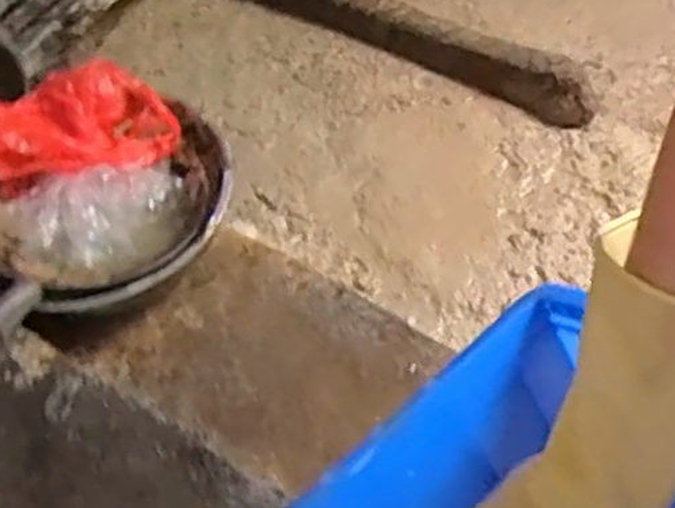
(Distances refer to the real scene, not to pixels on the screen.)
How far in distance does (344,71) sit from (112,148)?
0.44 m

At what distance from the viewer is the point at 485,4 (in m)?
1.33

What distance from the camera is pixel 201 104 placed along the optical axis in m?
1.17

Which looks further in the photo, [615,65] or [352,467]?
[615,65]

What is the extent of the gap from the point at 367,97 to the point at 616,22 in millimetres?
425

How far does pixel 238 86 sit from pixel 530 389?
2.470 feet

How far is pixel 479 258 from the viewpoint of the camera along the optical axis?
1068mm

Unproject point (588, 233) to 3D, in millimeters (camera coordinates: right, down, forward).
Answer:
(323, -27, 1084)

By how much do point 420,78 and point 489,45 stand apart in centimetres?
10.7

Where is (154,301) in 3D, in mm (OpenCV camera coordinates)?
(-192, 50, 878)

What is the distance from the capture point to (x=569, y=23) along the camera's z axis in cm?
129.8

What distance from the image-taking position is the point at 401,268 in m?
1.06

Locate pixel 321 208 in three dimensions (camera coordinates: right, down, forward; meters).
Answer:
(-0.021, -0.059, 1.101)

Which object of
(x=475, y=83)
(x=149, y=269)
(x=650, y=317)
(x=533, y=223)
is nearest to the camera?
(x=650, y=317)

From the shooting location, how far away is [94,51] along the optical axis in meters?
1.20

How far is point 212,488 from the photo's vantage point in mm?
698

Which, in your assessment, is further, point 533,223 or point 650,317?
point 533,223

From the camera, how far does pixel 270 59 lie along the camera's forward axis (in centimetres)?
125.6

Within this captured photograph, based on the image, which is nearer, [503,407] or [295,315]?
[503,407]

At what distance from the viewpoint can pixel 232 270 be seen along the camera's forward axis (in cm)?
92.7

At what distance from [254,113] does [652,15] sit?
64.1 centimetres

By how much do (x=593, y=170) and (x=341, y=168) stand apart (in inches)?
13.41

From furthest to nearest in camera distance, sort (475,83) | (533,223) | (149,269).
(475,83) > (533,223) > (149,269)
